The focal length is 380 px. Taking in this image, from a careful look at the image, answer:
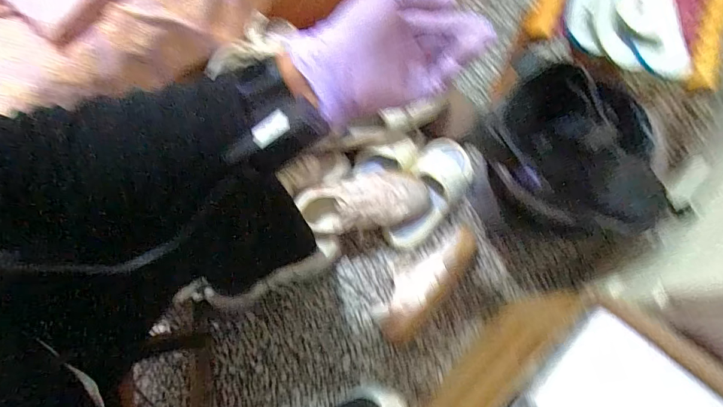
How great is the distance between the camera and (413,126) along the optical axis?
0.738 metres

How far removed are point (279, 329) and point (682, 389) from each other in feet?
1.959

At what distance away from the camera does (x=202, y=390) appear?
703 millimetres

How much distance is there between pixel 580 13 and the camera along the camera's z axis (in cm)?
51.9

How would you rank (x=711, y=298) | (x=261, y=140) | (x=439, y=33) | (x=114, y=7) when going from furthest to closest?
(x=114, y=7) > (x=711, y=298) > (x=439, y=33) > (x=261, y=140)

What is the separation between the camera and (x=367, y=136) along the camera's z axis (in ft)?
2.403

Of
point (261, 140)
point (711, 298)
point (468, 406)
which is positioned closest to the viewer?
point (261, 140)

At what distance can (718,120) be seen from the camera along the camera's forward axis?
856 mm

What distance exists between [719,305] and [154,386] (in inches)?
33.21

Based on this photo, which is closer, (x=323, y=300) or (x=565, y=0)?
(x=565, y=0)

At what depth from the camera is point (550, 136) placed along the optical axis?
1.409ft

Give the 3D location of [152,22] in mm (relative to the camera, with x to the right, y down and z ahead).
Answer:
(-267, -231, 489)

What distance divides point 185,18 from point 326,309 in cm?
52.8

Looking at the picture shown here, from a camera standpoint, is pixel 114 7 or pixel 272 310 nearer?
pixel 114 7

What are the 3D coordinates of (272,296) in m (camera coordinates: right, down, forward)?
(-0.171, 0.178, 0.735)

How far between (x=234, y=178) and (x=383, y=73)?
0.233 metres

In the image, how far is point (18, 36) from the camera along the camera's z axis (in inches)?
18.30

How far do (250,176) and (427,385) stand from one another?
50.6cm

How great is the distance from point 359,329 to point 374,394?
0.402 feet

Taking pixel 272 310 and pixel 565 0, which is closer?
pixel 565 0

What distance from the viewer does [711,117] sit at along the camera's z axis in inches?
33.87

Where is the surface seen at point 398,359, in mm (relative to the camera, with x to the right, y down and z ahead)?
(68, 286, 704)

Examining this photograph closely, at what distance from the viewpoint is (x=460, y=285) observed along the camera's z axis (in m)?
0.729
